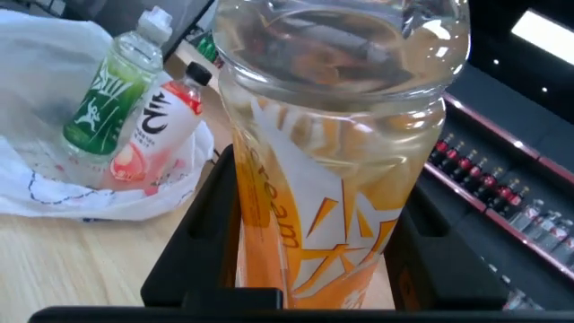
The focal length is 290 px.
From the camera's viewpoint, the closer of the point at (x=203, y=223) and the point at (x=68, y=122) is the point at (x=203, y=223).
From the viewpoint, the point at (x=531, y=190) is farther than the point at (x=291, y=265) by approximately 1.6 metres.
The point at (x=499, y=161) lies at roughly 1.8 metres from the camera.
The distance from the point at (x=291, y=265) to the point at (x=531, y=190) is 2.1 metres.
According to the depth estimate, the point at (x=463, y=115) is 1.9 metres from the camera.
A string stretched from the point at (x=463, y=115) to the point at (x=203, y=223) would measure 2.2 metres.
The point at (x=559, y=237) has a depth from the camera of 1.5 metres.
